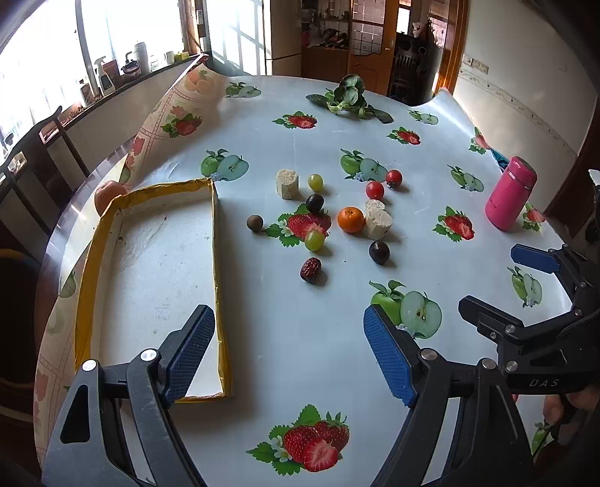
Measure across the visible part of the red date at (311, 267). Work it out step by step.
True size: about 3.0 cm
Opposite edges: (303, 280), (318, 259)
Size in pixels = sqrt((318 - 303)^2 + (280 - 259)^2) = 26 px
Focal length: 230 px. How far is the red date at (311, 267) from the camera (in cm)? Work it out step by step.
Depth = focal length * true size / size in pixels = 230 * 3.0 / 26 = 26.5 cm
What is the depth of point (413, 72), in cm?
199.7
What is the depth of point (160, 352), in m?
0.075
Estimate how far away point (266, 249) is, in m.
0.293
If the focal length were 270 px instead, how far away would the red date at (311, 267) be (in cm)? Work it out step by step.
Depth = focal length * true size / size in pixels = 270 * 3.0 / 26 = 31.2 cm
